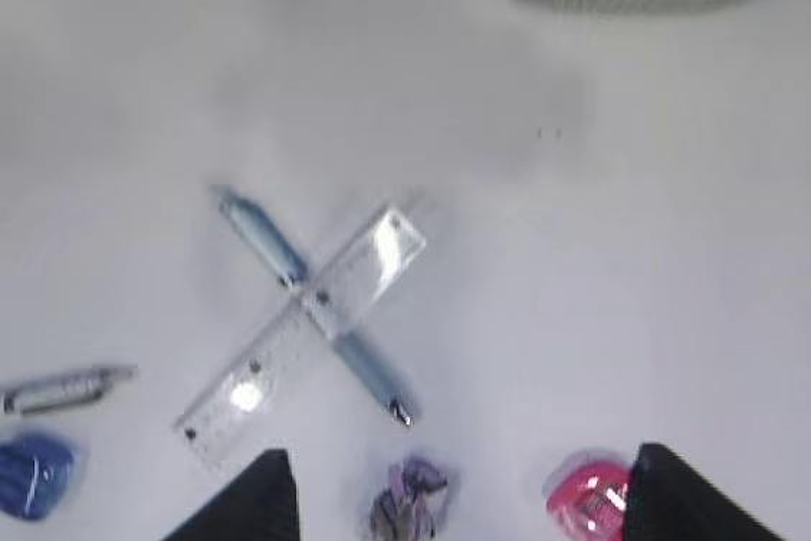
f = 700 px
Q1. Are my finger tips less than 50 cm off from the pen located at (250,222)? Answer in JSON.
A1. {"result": true}

